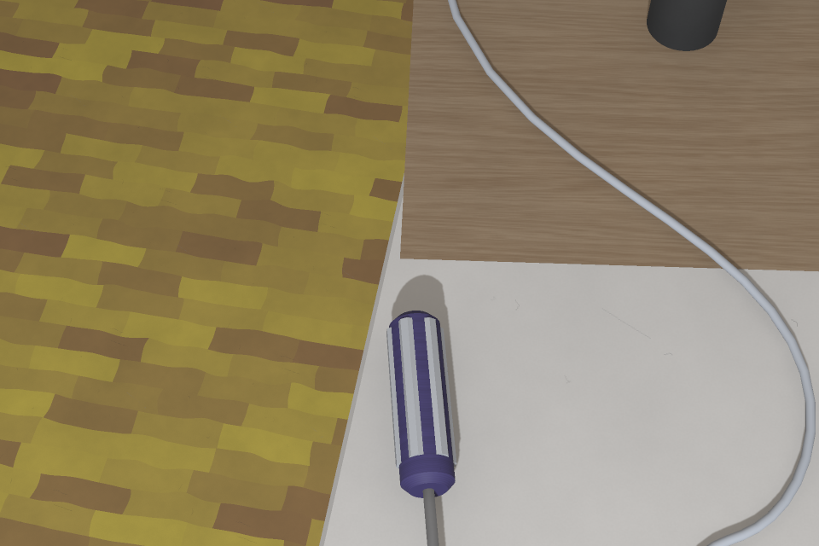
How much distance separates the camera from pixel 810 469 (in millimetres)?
477

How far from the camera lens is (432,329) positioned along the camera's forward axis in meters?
0.49

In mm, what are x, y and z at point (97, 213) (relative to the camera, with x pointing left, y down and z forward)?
(353, -67, 1428)

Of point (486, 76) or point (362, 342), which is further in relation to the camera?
point (362, 342)

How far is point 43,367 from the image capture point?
132.4cm

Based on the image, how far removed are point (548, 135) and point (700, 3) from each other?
89 millimetres

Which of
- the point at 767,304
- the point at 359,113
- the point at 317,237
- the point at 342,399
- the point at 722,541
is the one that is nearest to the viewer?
the point at 722,541

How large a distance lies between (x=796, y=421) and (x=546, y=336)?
0.10 meters

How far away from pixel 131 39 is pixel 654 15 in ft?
3.61

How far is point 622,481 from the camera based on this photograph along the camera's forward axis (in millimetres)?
475

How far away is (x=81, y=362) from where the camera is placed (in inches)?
52.24

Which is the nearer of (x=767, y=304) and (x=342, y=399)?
(x=767, y=304)

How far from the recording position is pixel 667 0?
0.57 metres

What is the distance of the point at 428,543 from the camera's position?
1.475ft

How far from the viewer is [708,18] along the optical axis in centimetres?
57.0

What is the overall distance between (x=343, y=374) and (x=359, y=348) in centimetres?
3.5

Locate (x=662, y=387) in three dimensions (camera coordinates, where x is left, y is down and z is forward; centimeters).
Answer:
(-9.9, 4.5, 49.6)
